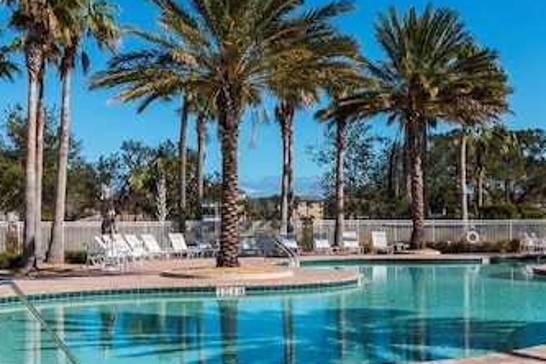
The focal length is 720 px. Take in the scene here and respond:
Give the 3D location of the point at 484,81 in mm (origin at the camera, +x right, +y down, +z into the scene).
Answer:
(7584, -3621, 26078)

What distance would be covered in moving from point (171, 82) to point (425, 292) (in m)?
7.89

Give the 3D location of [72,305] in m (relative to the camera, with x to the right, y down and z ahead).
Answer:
(-3.81, 2.36, 13.74)

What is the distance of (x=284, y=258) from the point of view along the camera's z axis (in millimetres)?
25577

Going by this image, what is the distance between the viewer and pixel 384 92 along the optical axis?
26.6 m

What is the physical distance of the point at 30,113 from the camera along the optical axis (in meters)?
19.7

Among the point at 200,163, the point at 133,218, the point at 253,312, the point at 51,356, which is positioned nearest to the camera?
the point at 51,356

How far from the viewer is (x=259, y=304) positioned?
544 inches

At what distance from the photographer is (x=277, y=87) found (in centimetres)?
1857

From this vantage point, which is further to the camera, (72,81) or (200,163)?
(200,163)

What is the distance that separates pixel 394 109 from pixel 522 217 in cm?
1699

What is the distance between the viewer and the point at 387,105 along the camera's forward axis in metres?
26.6

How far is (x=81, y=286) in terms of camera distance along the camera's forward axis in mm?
15108

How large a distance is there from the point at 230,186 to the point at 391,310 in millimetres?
6921

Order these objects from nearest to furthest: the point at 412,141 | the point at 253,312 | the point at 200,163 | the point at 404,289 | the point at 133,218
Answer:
the point at 253,312, the point at 404,289, the point at 412,141, the point at 200,163, the point at 133,218

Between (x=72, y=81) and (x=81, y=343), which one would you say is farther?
(x=72, y=81)

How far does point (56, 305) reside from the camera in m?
13.7

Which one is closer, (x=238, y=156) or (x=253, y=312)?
(x=253, y=312)

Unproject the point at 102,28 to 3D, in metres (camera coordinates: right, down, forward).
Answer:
(-5.34, -4.80, 22.59)

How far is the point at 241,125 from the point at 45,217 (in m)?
27.3

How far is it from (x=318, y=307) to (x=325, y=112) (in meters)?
15.5

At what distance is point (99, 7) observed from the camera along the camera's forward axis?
23028mm

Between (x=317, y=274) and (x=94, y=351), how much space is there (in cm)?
892
